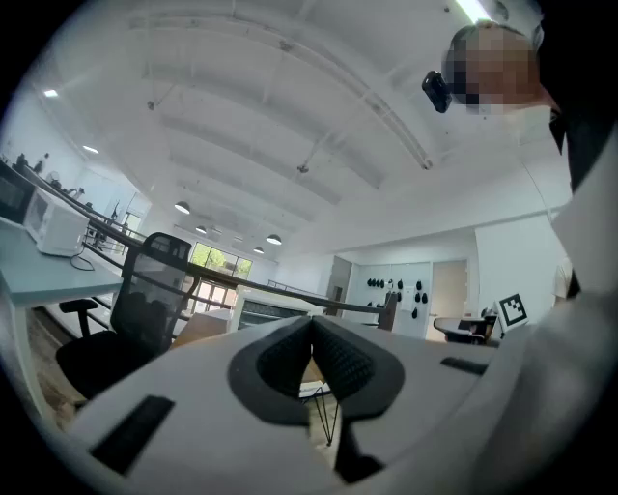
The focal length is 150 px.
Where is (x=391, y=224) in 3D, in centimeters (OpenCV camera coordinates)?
(147.9, -39.4, 242.4)

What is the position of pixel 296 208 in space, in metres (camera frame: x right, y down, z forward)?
(-0.432, -1.259, 4.695)

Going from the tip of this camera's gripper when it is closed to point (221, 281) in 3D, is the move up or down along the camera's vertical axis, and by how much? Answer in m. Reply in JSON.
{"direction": "down", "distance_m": 0.205}

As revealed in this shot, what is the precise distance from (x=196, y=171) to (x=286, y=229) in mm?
3698

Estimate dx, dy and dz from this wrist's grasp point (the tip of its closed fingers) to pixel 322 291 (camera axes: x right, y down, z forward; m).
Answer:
(0.348, 1.283, 4.077)

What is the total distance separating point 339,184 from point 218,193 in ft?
12.769

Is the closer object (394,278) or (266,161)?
(266,161)

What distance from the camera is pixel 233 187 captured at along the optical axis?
3.908 metres

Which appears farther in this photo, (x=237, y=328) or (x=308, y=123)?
(x=308, y=123)

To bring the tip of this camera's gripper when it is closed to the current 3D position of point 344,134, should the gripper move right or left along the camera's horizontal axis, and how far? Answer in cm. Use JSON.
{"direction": "right", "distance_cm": 60.4}

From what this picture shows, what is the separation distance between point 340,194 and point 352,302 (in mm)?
3458

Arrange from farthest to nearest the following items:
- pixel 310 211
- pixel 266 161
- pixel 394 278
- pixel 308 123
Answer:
pixel 310 211, pixel 394 278, pixel 266 161, pixel 308 123

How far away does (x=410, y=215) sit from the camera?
84.16 inches

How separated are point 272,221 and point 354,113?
433.5cm

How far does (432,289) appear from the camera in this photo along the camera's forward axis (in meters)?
2.969

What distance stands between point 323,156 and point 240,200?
3134 millimetres

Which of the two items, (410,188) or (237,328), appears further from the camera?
(410,188)

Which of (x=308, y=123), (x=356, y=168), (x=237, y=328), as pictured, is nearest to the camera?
(x=237, y=328)

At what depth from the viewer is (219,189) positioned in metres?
4.077

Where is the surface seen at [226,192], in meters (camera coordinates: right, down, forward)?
(-2.733, -1.755, 4.224)

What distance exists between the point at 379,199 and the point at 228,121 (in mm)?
3625

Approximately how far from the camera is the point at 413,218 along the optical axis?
2.079 metres

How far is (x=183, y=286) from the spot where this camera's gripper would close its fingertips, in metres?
0.964

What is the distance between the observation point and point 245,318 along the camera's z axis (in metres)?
0.555

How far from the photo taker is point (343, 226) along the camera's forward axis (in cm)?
361.0

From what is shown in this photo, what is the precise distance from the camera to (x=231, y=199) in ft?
14.795

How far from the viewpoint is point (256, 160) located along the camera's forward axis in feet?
10.174
